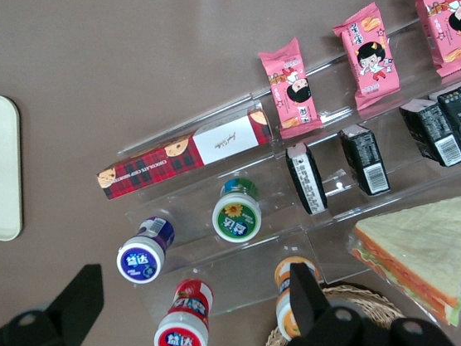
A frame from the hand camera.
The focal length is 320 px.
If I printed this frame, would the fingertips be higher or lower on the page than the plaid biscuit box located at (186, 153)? lower
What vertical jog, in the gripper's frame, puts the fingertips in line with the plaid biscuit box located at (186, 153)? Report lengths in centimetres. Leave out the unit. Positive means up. 2.4
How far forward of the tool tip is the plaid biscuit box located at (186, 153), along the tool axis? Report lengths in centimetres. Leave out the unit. 25.6
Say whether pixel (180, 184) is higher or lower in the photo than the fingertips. higher
